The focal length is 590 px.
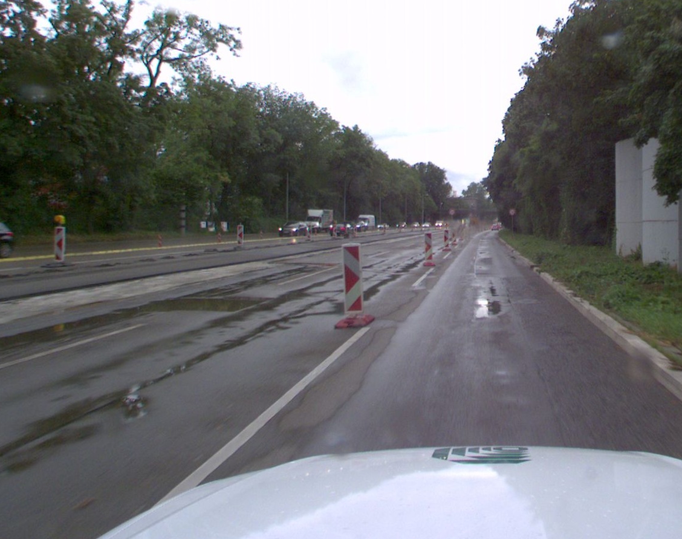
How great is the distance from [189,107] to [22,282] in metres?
33.8

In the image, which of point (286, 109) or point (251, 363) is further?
point (286, 109)

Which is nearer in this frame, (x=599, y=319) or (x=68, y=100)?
(x=599, y=319)

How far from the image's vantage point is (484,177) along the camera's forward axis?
250ft

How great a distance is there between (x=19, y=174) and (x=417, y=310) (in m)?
28.2

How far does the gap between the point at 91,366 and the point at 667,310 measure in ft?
25.4

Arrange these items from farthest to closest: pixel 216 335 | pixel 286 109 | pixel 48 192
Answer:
pixel 286 109 > pixel 48 192 > pixel 216 335

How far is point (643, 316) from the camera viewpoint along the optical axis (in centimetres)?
764

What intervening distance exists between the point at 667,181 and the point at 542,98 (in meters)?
9.79

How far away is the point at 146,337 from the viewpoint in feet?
29.4

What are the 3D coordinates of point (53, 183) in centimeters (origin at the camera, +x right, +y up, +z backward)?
(-1787, 572, -4310)

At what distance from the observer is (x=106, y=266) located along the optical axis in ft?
68.8

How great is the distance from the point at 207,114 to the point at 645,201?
138 ft

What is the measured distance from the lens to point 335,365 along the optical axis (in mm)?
6712

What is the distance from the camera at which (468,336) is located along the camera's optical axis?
8.07 metres

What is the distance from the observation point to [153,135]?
39.1m

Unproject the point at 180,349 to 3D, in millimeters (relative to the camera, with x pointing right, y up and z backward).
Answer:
(-1862, -953, -8034)

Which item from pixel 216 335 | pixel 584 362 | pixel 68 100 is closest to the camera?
pixel 584 362

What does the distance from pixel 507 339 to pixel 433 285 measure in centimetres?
723

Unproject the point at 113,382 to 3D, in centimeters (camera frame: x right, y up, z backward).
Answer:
(-213, -108, -659)

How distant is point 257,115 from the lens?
6933cm

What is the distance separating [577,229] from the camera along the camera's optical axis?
30243 mm

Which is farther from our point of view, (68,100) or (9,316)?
(68,100)
